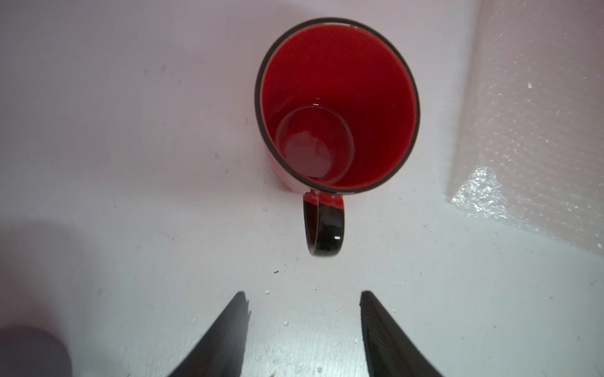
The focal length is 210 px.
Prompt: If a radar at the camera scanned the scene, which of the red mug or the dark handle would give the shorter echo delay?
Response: the dark handle

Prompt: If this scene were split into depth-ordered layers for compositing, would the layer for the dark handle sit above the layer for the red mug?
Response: yes

